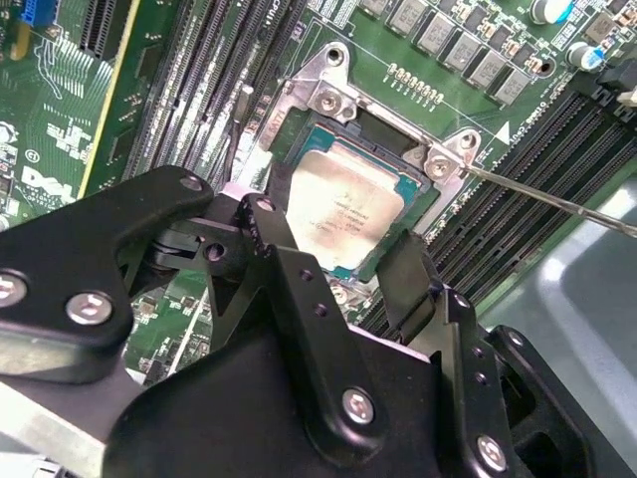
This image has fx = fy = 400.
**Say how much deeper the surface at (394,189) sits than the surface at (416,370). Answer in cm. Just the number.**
6.1

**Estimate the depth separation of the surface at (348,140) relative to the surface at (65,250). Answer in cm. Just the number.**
7.4

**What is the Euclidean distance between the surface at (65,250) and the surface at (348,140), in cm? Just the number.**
9.8

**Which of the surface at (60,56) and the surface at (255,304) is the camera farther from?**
surface at (60,56)

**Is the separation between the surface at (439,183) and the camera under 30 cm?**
yep

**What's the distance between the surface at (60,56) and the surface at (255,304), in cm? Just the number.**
11.2

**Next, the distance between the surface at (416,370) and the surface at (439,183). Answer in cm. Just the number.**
8.2

